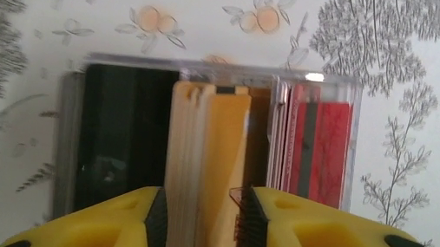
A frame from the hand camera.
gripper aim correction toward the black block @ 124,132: left by 26mm / up by 9mm
